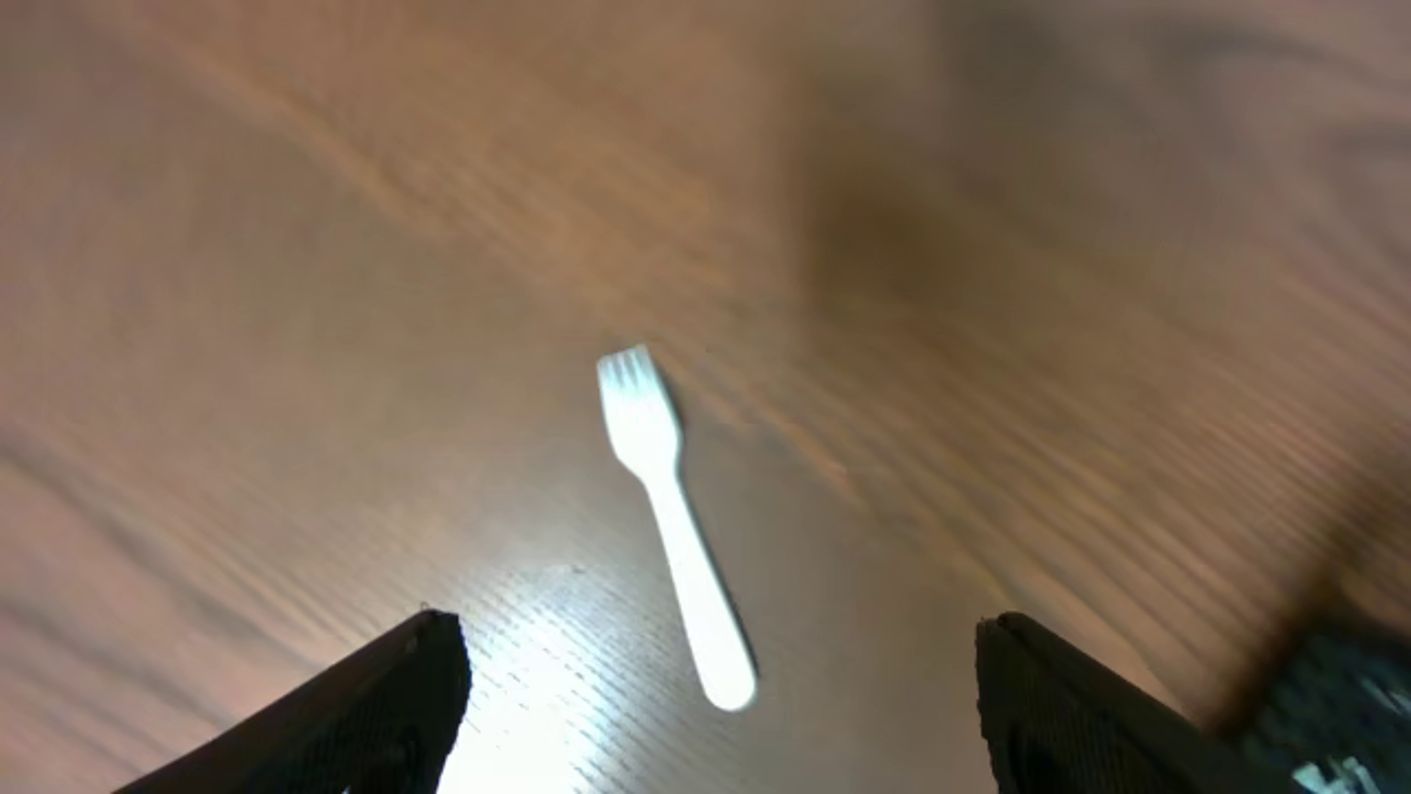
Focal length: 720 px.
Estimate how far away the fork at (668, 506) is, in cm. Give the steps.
True size ≈ 16.4 cm
Edges: (618, 354), (736, 708)
Apparent size = sqrt((736 - 618)^2 + (708 - 354)^2) = 373 px
Distance = focal length * true size / apparent size = 720 * 16.4 / 373 = 31.7 cm
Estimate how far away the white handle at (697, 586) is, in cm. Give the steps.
True size ≈ 10.6 cm
Edges: (662, 479), (738, 709)
Apparent size = sqrt((738 - 662)^2 + (709 - 479)^2) = 242 px
Distance = focal length * true size / apparent size = 720 * 10.6 / 242 = 31.5 cm
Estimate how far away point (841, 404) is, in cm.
32.1
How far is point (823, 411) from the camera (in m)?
0.321
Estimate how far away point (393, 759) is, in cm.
8.3
